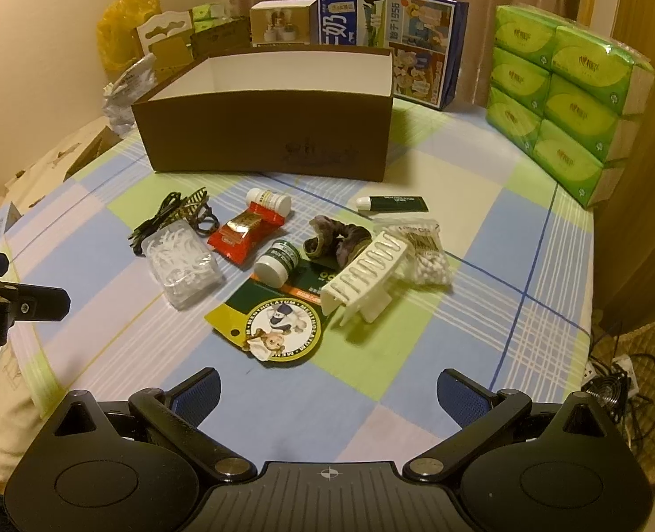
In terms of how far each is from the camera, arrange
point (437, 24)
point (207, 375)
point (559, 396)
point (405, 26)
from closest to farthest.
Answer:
point (207, 375), point (559, 396), point (437, 24), point (405, 26)

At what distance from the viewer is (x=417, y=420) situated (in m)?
0.218

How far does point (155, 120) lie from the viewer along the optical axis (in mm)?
366

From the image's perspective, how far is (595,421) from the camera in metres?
0.058

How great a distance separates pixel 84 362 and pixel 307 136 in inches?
13.39

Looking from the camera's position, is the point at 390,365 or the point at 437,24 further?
the point at 437,24

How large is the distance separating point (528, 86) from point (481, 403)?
521 mm

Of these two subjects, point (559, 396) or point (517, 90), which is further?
point (517, 90)

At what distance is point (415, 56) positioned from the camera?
497 mm

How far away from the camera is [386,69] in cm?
48.6

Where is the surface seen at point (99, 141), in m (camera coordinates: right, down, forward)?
(-0.715, -0.409, 0.807)

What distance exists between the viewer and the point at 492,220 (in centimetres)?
35.9

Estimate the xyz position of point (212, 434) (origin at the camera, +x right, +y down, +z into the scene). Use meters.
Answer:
(-0.086, 0.123, 0.211)

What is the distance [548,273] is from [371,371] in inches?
9.13

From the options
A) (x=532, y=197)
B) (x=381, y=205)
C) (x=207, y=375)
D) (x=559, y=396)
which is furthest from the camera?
(x=532, y=197)

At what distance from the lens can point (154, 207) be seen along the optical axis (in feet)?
1.263

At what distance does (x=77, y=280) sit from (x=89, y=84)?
1.644 metres

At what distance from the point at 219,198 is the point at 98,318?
0.667ft

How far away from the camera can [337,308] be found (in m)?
0.283

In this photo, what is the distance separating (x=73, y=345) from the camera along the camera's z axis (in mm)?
251

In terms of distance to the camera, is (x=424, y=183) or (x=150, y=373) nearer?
(x=150, y=373)

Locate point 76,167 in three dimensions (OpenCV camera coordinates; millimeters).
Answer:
(-814, -340, 813)

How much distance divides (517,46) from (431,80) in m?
0.181
